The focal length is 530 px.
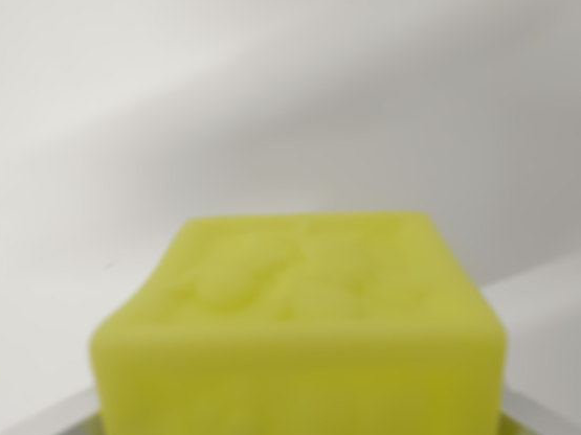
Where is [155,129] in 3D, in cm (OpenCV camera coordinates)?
(-4.0, -2.6, 16.0)

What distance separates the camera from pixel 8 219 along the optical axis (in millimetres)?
171

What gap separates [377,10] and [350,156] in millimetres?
41

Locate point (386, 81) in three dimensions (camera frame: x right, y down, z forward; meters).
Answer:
(0.028, -0.040, 0.153)

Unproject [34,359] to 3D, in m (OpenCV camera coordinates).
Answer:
(-0.087, 0.048, 0.184)

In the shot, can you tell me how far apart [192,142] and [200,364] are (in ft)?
0.308

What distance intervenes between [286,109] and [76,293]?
91 millimetres

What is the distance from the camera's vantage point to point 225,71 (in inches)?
6.08

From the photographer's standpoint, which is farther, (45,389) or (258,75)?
(45,389)

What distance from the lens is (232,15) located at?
5.91 inches

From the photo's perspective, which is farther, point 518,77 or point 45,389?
point 45,389

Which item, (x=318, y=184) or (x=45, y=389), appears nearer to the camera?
(x=318, y=184)

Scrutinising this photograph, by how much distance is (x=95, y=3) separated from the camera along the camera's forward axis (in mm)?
151

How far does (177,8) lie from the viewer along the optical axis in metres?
0.150

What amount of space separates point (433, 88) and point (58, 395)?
161 millimetres

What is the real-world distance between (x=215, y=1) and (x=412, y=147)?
70 millimetres

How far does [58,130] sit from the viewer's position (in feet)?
0.531

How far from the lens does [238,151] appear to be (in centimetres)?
16.1

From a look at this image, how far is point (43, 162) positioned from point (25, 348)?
0.065 meters

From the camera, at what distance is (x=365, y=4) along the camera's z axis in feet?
0.484

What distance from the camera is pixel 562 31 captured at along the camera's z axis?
14.7cm
